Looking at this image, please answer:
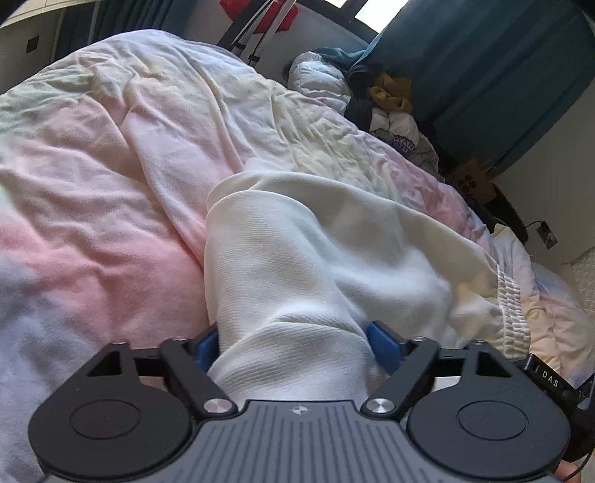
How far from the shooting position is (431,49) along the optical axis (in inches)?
42.29

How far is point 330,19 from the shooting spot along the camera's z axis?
112.1 cm

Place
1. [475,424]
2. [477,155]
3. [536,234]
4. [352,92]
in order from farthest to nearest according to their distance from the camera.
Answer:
1. [477,155]
2. [536,234]
3. [352,92]
4. [475,424]

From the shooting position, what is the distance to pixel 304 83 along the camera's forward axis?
3.022ft

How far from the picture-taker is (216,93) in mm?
340

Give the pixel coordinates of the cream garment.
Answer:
(316,253)

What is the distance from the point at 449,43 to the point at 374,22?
1.504 ft

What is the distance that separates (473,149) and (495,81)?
524 millimetres

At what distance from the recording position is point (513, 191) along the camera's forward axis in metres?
1.545

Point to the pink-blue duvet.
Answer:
[93, 208]

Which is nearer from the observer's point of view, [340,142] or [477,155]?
[340,142]

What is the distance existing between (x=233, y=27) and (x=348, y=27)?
37.26 inches

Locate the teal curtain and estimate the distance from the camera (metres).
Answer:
(483, 67), 1.092 metres

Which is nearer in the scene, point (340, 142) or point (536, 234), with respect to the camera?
point (340, 142)

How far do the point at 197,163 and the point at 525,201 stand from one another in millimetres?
2056

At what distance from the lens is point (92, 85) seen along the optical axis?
21.8 centimetres

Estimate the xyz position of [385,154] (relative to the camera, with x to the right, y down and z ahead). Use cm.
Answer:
(17.0, -20.4, 51.1)

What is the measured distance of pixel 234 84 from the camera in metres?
0.377

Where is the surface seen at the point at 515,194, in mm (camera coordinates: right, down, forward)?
(1542, -450, 1525)

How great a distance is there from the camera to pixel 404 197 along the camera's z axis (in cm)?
46.4
